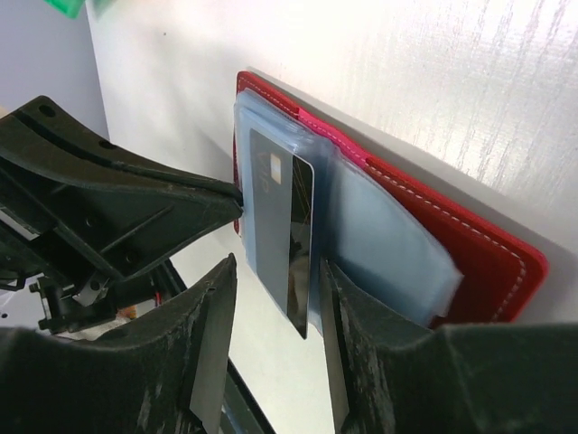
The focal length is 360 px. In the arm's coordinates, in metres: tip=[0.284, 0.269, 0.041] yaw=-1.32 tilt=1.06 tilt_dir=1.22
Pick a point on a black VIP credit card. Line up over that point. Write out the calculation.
Black VIP credit card: at (282, 175)
Going straight down, the gripper lands at: (297, 259)
Gap right in the image ~ -0.006 m
Gap up in the image ~ 0.037 m
Image right, in the arm's axes = (cos(yaw), sin(yaw)) = (cos(-1.32), sin(-1.32)) = (0.248, -0.969)
Image up, in the arm's axes = (-sin(yaw), cos(yaw)) = (0.969, 0.248)
Move = gap right * image right + gap up * image up = -0.006 * (0.248, -0.969) + 0.037 * (0.969, 0.248) = (0.034, 0.015) m
Goal = tip + move = (0.284, 0.269) + (0.034, 0.015) = (0.318, 0.284) m
Distance to move = sqrt(0.034**2 + 0.015**2) = 0.037 m
Lined up already (within 0.02 m)? 0.037 >= 0.02, so no
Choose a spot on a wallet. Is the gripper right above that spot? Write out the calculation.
Wallet: at (502, 270)
Going straight down, the gripper lands at: (297, 259)
Gap right in the image ~ 0.077 m
Gap up in the image ~ 0.025 m (as if seen from straight overhead; perspective puts the point's pixel below the landing spot)
Image right, in the arm's axes = (cos(yaw), sin(yaw)) = (cos(-1.32), sin(-1.32)) = (0.248, -0.969)
Image up, in the arm's axes = (-sin(yaw), cos(yaw)) = (0.969, 0.248)
Move = gap right * image right + gap up * image up = 0.077 * (0.248, -0.969) + 0.025 * (0.969, 0.248) = (0.043, -0.068) m
Goal = tip + move = (0.284, 0.269) + (0.043, -0.068) = (0.327, 0.201) m
Distance to move = sqrt(0.043**2 + (-0.068)**2) = 0.080 m
Lined up (within 0.02 m)? 0.080 >= 0.02, so no
